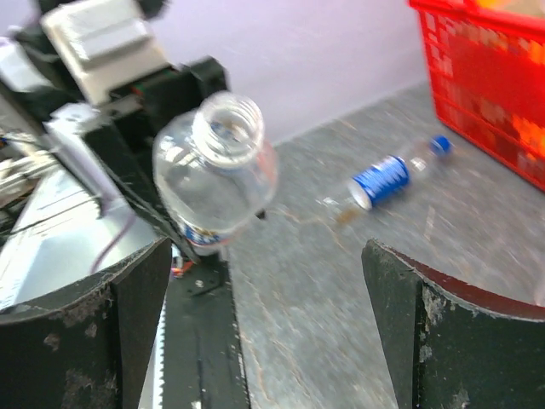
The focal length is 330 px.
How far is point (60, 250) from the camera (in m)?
0.758
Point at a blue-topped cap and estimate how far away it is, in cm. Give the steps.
Location: (439, 144)
Opposite edges: (434, 136), (447, 155)
Apparent size = sqrt((447 - 434)^2 + (155 - 136)^2) = 23 px
Physical size ≈ 3.6 cm
Distance = focal length * physical size / apparent size = 330 * 3.6 / 23 = 51.7 cm
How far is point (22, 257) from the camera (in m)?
0.790
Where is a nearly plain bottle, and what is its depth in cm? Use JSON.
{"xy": [215, 158], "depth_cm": 14.6}
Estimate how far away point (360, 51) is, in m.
0.758
